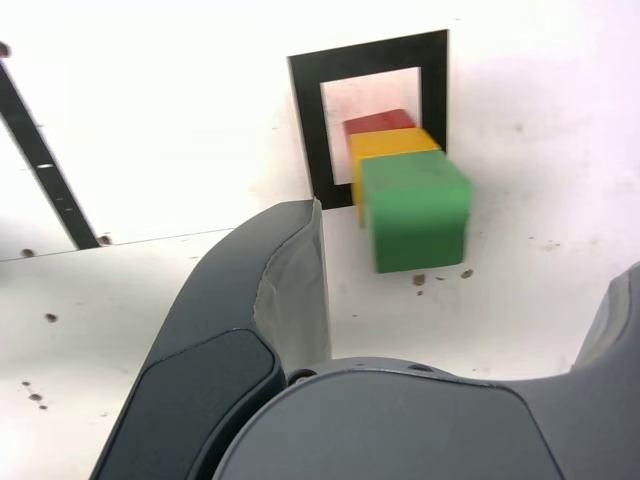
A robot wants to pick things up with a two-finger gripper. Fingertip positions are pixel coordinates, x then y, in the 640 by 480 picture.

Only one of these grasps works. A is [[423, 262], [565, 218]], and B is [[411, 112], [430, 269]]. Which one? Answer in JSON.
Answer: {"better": "B", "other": "slips"}

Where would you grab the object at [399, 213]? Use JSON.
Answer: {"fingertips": [[332, 209], [478, 192]]}

